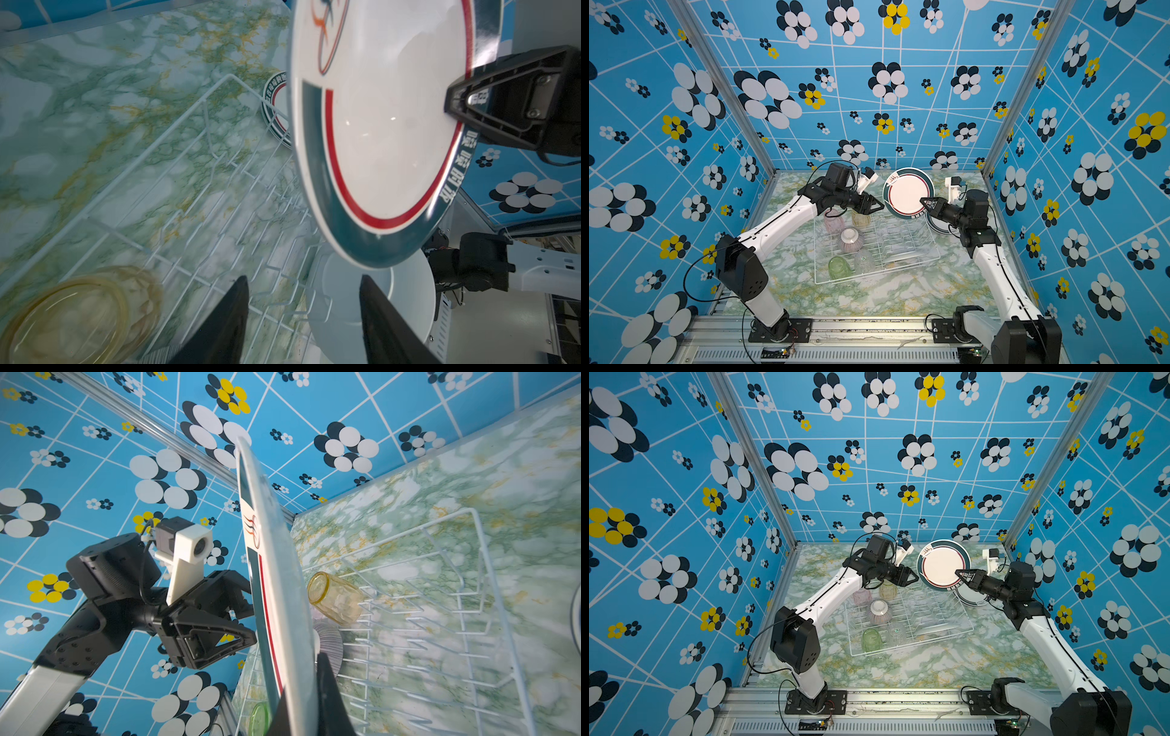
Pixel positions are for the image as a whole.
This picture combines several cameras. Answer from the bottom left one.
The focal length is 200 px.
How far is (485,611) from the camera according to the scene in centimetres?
26.8

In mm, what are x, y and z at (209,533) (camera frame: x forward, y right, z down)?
(223, -107, -16)

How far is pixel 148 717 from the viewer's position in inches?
25.74

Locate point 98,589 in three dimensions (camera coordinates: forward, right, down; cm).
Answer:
(23.9, -24.7, 4.5)

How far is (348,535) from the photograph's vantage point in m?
0.561

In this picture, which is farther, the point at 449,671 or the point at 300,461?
the point at 300,461

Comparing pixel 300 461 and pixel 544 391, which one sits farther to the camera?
pixel 300 461

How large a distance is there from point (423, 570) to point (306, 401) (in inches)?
16.90

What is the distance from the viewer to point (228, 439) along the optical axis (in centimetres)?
66.4

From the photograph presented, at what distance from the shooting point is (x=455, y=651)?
0.277 metres

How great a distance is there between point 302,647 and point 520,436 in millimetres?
461

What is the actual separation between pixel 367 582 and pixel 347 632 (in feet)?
0.360

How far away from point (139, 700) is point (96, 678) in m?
0.138

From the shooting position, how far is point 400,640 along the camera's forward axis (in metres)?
0.340

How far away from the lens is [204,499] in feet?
2.597

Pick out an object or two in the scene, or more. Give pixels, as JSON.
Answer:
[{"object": "plate", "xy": [270, 560]}]

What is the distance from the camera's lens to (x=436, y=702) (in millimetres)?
270

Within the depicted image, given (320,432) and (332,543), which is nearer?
(320,432)
